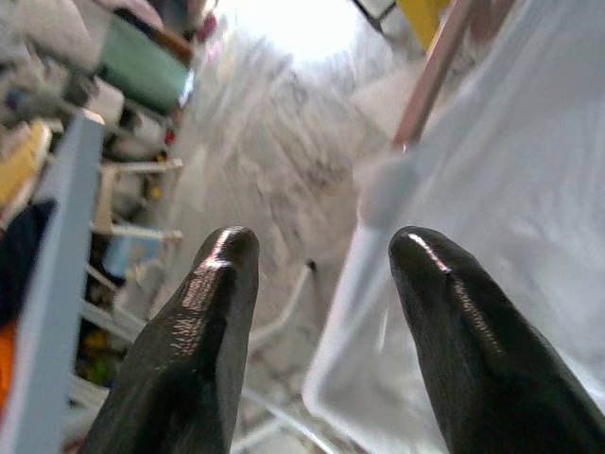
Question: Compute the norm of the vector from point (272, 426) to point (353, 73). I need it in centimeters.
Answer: approx 111.9 centimeters

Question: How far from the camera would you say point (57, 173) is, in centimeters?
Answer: 71.7 centimeters, roughly.

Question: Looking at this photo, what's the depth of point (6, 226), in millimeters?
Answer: Its depth is about 579 millimeters.

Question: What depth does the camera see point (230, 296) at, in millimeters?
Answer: Its depth is about 68 millimeters.

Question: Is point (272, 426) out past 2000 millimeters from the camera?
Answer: nope

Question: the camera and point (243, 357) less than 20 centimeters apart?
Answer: yep

